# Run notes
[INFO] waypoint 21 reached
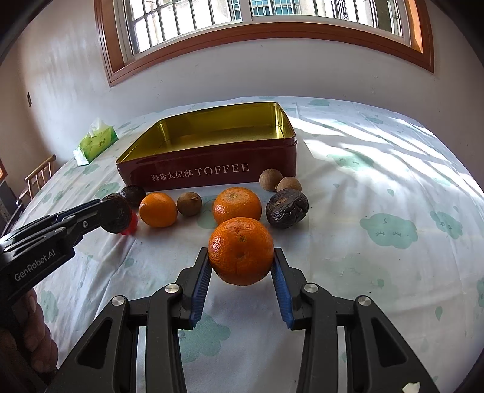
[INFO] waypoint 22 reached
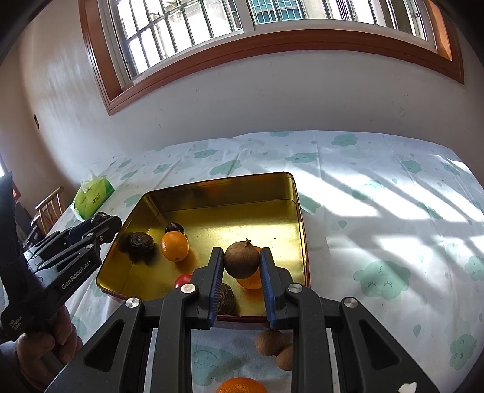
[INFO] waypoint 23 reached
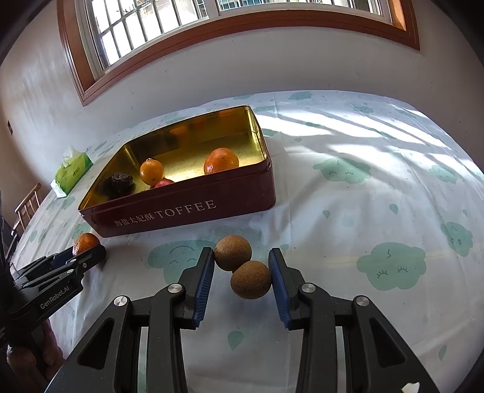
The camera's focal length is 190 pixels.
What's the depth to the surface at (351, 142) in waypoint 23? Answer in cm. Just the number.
22.3

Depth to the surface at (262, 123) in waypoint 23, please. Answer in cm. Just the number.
31.0

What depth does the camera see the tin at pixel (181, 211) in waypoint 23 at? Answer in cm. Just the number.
16.7

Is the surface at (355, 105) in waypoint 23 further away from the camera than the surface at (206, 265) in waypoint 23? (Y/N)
Y

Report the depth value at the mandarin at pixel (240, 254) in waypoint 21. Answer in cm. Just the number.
9.8

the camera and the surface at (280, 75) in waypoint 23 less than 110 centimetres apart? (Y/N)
Y

